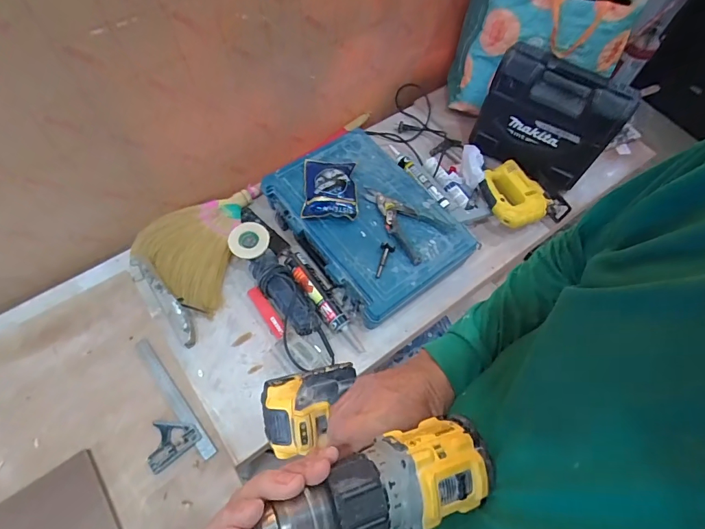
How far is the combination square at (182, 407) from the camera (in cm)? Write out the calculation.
Opposite edges: (138, 340), (211, 457)
Actual size ~ 28.7 cm
Size in the image = sqrt((211 - 138)**2 + (457 - 340)**2) = 138 px
Focal length ~ 400 px
Distance from the camera = focal length * actual size / size in the image = 400 * 28.7 / 138 = 83.2 cm
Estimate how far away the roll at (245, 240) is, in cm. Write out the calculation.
Opposite edges: (227, 240), (269, 240)
Actual size ~ 10.1 cm
Size in the image = 269 - 227 = 42 px
Distance from the camera = focal length * actual size / size in the image = 400 * 10.1 / 42 = 96.2 cm
